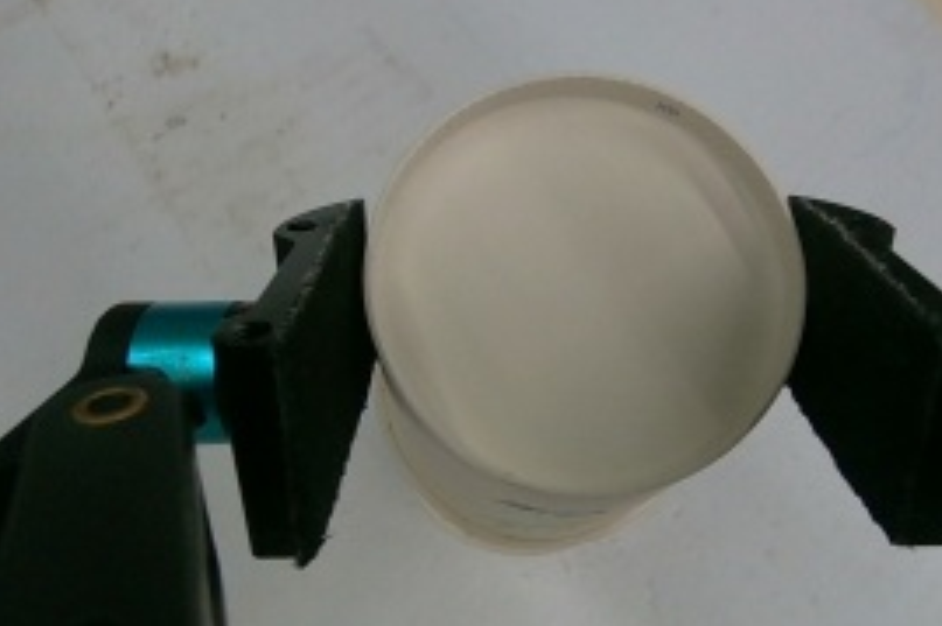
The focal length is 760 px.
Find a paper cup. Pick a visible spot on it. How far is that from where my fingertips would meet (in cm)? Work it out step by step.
Where the fingertips would meet: at (573, 355), depth ≈ 11.2 cm
Paper cup: at (583, 260), depth ≈ 10.3 cm
Ahead = object depth - fingertip depth = 10.3 - 11.2 = -0.9 cm
Right of the fingertips ≈ 0.1 cm
Down from the fingertips ≈ -1.3 cm
Total distance = sqrt(ahead^2 + right^2 + down^2) = sqrt((-0.9)^2 + 0.1^2 + (-1.3)^2) = 1.6 cm
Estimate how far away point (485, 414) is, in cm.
9.7
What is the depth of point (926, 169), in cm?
35.2
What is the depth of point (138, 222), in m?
0.322
